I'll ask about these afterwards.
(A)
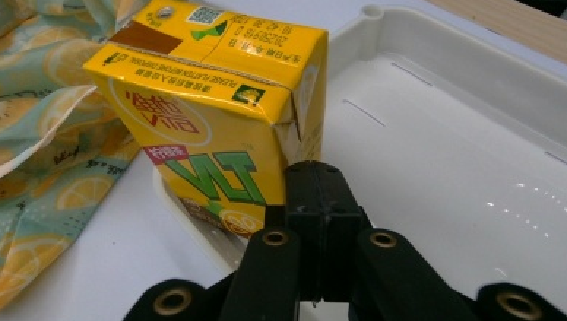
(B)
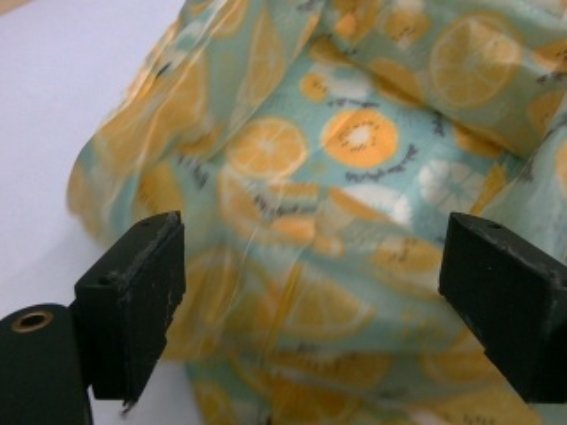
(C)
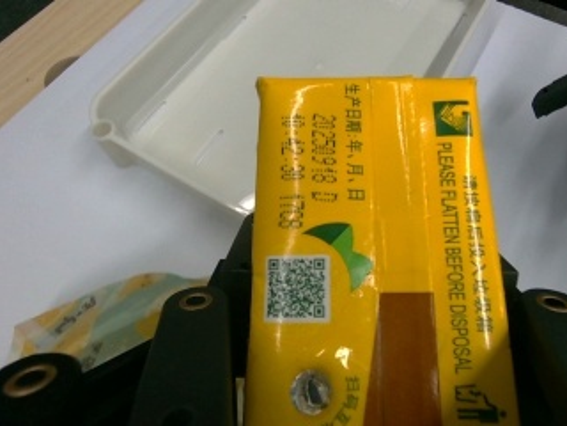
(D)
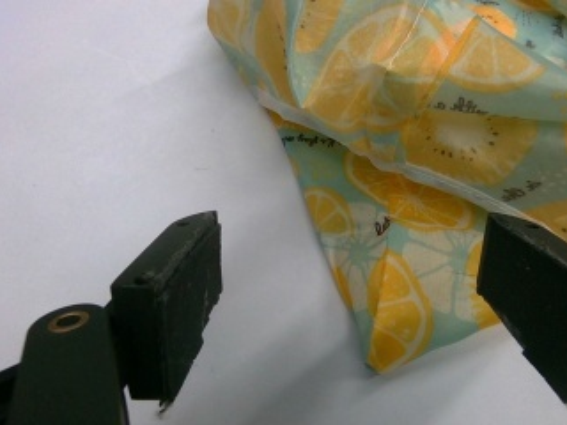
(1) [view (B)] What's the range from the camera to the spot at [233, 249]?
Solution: That's 0.110m.
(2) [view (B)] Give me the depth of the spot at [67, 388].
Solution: It's roughly 0.051m from the lens.
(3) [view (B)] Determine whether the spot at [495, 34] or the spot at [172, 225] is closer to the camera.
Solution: The spot at [172, 225] is the nearer one.
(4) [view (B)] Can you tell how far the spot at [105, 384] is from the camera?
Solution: The spot at [105, 384] sits about 0.069m away.
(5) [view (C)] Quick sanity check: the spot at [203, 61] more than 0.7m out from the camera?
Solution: No
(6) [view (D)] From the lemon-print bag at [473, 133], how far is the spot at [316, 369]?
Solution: Straight line: 0.096m.
